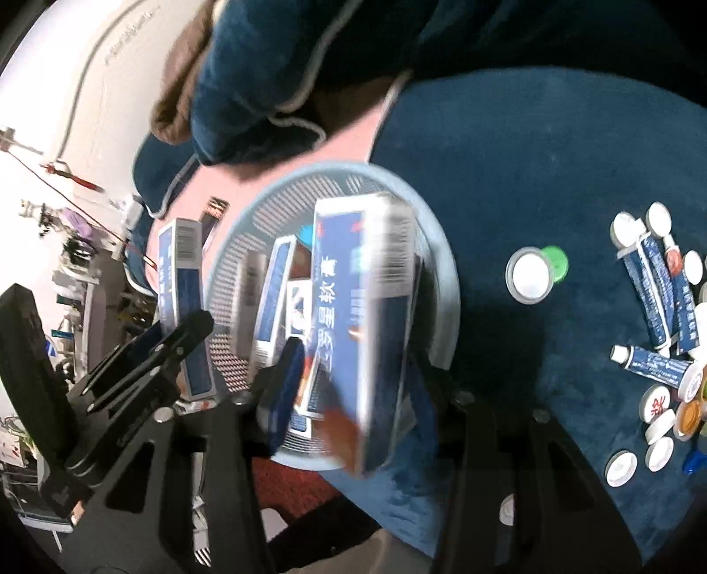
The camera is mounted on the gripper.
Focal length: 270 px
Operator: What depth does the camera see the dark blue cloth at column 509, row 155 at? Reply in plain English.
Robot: 20.2 cm.
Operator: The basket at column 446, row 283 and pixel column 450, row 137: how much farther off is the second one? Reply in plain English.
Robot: 9.6 cm.
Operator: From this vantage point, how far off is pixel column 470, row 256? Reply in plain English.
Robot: Close to 20.5 cm.
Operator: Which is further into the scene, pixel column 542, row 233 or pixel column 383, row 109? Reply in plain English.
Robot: Pixel column 383, row 109.
